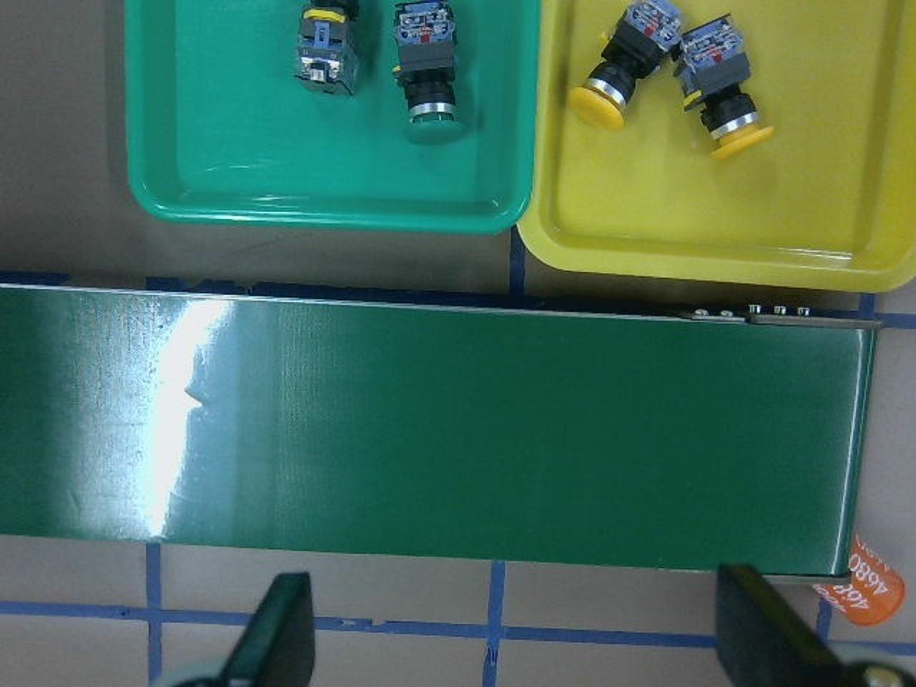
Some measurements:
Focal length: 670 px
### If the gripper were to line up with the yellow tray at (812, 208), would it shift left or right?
right

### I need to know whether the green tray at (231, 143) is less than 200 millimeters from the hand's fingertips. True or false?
false

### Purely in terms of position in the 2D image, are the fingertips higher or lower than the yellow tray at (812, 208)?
lower

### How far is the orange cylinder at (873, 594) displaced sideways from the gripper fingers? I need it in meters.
right by 0.266 meters

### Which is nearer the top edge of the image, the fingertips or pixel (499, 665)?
the fingertips

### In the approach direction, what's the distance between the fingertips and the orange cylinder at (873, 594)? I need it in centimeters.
27.4 centimeters

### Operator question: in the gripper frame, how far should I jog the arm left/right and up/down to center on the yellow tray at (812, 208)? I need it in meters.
right by 0.217 meters and up by 0.115 meters

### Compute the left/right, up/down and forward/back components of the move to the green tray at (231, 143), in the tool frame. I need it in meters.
left by 0.160 meters, up by 0.155 meters and forward by 0.284 meters

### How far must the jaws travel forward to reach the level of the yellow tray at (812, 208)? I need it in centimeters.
28.9 centimeters

